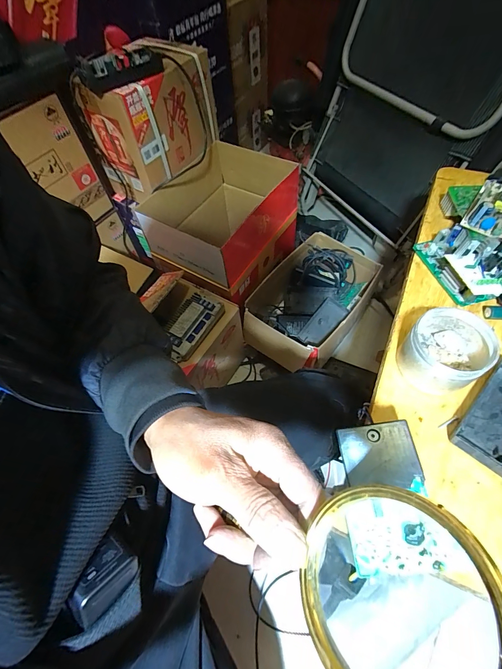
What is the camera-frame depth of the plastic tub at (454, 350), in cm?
35.3
